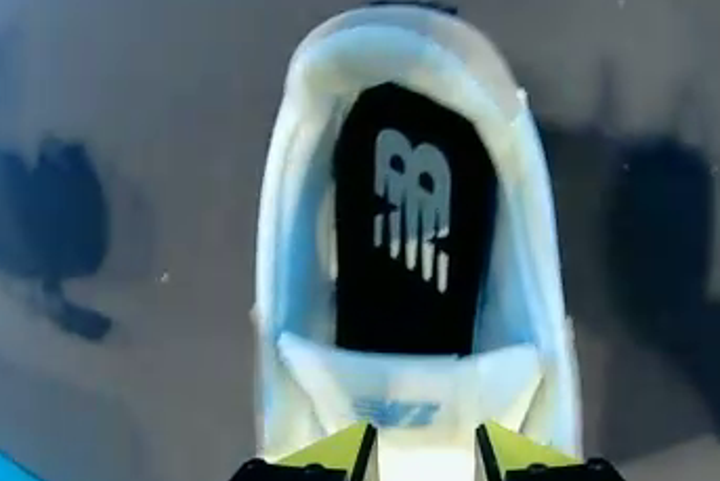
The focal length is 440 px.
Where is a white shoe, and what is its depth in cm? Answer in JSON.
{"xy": [412, 318], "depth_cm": 16.9}
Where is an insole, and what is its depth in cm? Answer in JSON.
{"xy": [416, 185], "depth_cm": 15.9}
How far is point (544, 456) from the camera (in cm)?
8.8
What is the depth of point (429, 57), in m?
0.088
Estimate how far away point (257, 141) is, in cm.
20.3
